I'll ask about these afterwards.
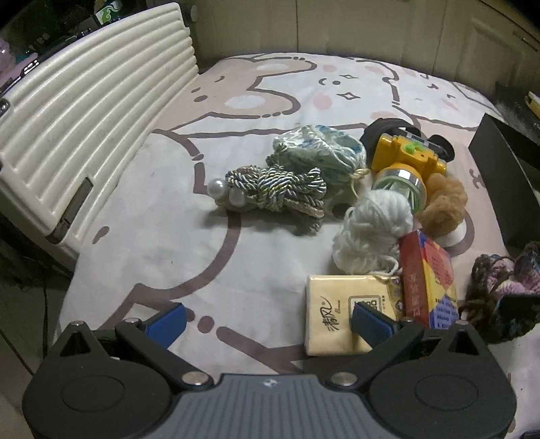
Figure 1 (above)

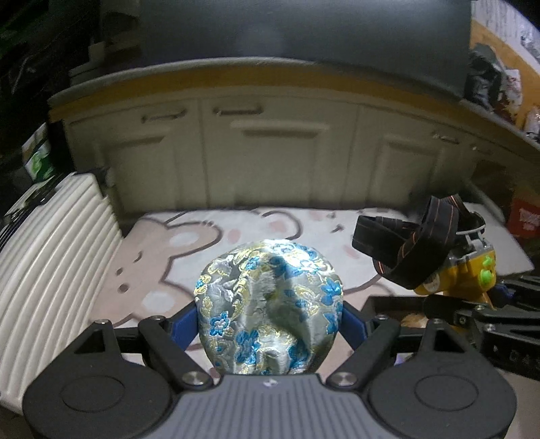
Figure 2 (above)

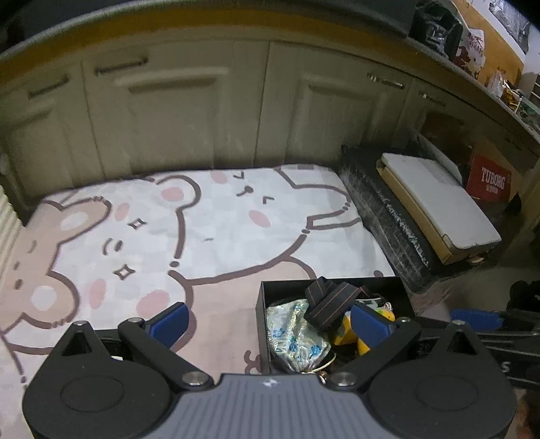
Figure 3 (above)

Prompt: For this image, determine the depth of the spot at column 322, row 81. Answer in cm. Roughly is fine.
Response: 42 centimeters from the camera.

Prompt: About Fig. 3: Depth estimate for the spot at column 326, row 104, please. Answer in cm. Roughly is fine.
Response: 46 centimeters or so.

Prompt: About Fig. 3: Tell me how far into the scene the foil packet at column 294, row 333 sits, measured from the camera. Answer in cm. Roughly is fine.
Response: The camera is 26 centimeters from the foil packet at column 294, row 333.

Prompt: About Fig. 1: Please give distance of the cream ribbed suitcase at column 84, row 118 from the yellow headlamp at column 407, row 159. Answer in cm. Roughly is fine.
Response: Just about 39 centimeters.

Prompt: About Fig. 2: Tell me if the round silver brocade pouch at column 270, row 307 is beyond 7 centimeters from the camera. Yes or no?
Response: yes

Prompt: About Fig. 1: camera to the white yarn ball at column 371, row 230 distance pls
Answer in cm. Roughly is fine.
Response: Somewhere near 15 centimeters.

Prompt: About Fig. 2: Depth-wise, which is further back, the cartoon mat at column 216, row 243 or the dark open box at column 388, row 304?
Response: That would be the cartoon mat.

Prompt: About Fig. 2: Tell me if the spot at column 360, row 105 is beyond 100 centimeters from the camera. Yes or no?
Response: no

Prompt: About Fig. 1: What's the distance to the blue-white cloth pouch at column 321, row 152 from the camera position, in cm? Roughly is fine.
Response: About 19 centimeters.

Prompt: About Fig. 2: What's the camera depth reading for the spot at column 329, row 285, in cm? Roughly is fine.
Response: I'd say 13 centimeters.

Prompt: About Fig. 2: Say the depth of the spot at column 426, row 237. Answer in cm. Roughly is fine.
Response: Around 13 centimeters.

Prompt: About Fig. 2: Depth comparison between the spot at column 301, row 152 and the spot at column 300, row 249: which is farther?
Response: I'd go with the spot at column 301, row 152.

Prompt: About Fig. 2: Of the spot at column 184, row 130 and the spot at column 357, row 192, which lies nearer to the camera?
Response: The spot at column 184, row 130.

